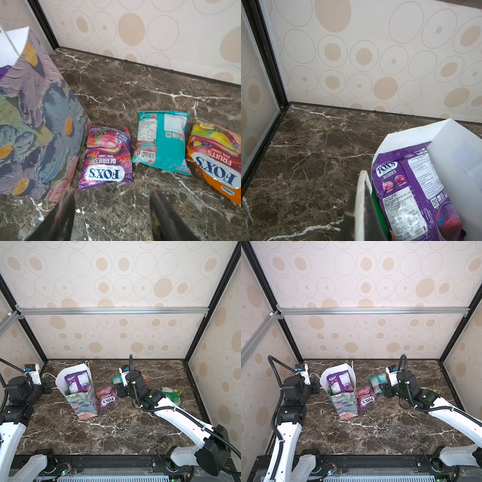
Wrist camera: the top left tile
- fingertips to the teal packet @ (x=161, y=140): 26 cm
